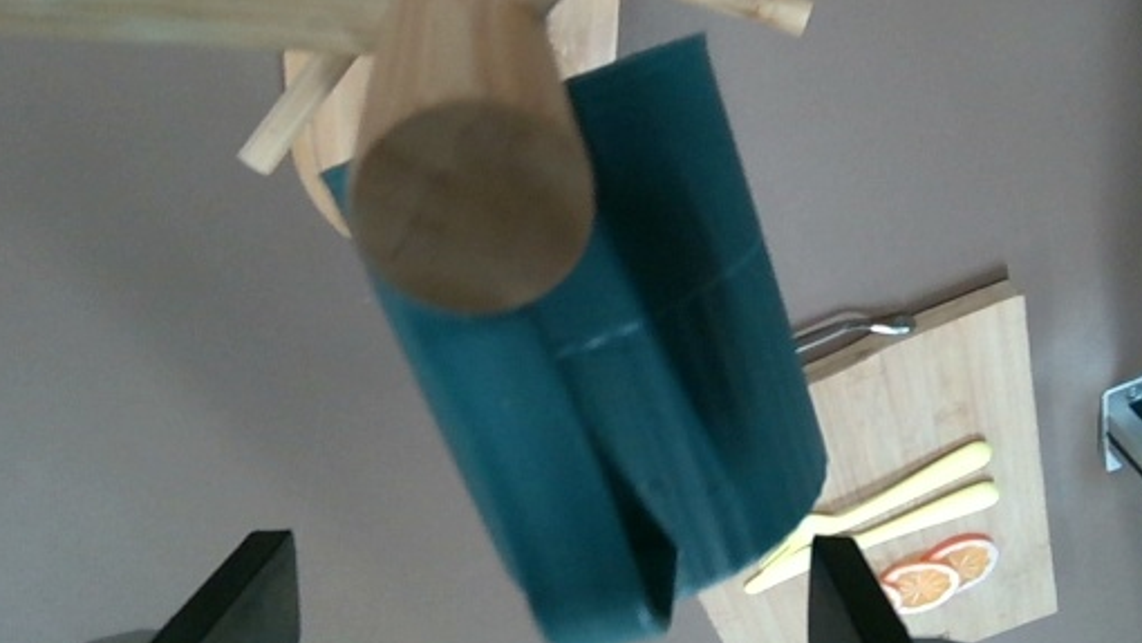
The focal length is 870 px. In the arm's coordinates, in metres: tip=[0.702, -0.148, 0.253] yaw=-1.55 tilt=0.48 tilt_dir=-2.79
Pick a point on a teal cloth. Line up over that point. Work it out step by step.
Teal cloth: pixel (670, 337)
Spot straight below the gripper: (481, 103)
Error right in the picture ≈ 0.018 m
Error up in the picture ≈ 0.064 m, ignoring height (the point only appears below the landing spot because of the viewpoint)
Picture right, in the arm's axes = (cos(yaw), sin(yaw)) = (cos(-1.55), sin(-1.55)) = (0.021, -1.000)
Picture up, in the arm's axes = (-sin(yaw), cos(yaw)) = (1.000, 0.021)
Move = error right × picture right + error up × picture up = 0.018 × (0.021, -1.000) + 0.064 × (1.000, 0.021) = (0.064, -0.017) m
Goal = tip + move = (0.702, -0.148) + (0.064, -0.017) = (0.766, -0.165) m
Distance to move = √(0.064² + (-0.017)²) = 0.066 m
Lined up before the move (within 0.02 m)? 0.066 ≥ 0.02, so no
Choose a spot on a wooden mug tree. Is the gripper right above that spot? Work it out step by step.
Wooden mug tree: pixel (469, 137)
Spot straight below the gripper: (481, 103)
Error right in the picture ≈ -0.007 m
Error up in the picture ≈ 0.104 m, ignoring height (the point only appears below the landing spot because of the viewpoint)
Picture right, in the arm's axes = (cos(yaw), sin(yaw)) = (cos(-1.55), sin(-1.55)) = (0.021, -1.000)
Picture up, in the arm's axes = (-sin(yaw), cos(yaw)) = (1.000, 0.021)
Move = error right × picture right + error up × picture up = -0.007 × (0.021, -1.000) + 0.104 × (1.000, 0.021) = (0.104, 0.009) m
Goal = tip + move = (0.702, -0.148) + (0.104, 0.009) = (0.806, -0.139) m
Distance to move = √(0.104² + 0.009²) = 0.104 m
Lined up (within 0.02 m)? 0.104 ≥ 0.02, so no
